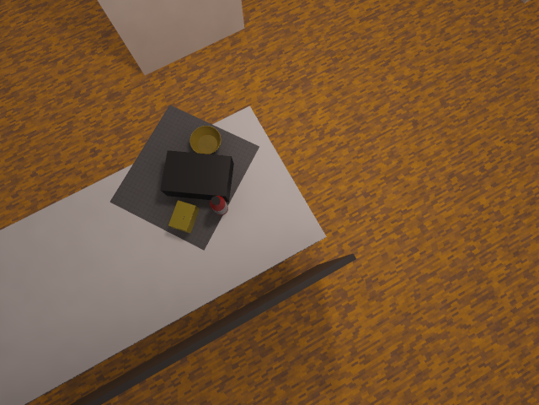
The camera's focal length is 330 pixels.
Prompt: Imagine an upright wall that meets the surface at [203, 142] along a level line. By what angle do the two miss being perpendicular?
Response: approx. 2°

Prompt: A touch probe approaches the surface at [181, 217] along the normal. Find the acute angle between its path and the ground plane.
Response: approx. 90°

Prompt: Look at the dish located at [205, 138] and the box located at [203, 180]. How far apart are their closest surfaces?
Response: approx. 11 millimetres

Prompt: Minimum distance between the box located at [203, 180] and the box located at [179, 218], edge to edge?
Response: approx. 24 millimetres

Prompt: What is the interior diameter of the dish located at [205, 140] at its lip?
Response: approx. 116 millimetres

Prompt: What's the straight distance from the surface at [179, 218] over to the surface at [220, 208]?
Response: approx. 156 millimetres

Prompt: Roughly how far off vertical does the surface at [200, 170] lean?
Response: approx. 90°

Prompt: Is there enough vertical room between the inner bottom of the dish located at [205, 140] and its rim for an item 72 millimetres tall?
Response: no

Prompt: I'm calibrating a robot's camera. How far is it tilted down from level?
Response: approx. 77°

